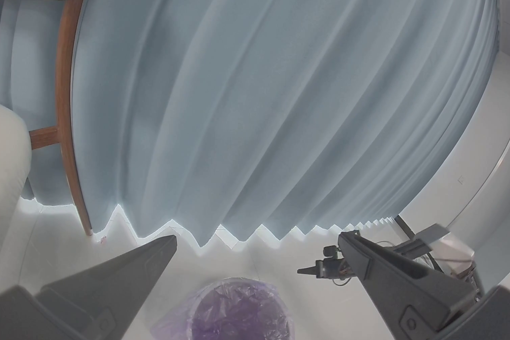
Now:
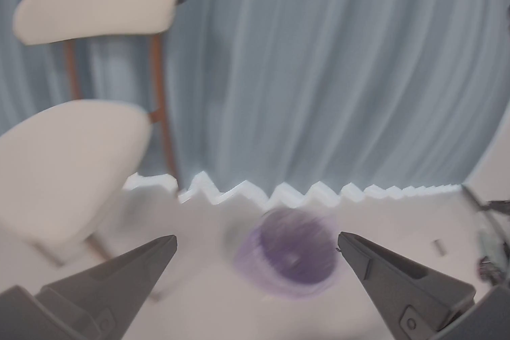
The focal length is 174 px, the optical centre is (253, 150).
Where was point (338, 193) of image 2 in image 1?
[281, 237]
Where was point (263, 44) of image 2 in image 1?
[229, 56]
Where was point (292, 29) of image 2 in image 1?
[273, 45]
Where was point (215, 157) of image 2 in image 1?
[137, 189]
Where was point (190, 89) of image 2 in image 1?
[112, 96]
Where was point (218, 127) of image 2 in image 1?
[144, 158]
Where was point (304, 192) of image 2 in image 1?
[246, 238]
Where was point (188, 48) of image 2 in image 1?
[120, 36]
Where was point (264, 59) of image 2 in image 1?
[224, 76]
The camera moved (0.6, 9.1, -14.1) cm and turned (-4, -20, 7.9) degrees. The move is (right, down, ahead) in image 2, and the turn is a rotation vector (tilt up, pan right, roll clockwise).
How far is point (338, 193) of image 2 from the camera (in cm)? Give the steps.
Same point in image 1: (281, 237)
Lens distortion: too large to triangulate
Estimated depth ~ 82.5 cm
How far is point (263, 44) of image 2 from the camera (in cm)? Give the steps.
Same point in image 1: (229, 56)
Lens distortion: too large to triangulate
Estimated depth ~ 45.4 cm
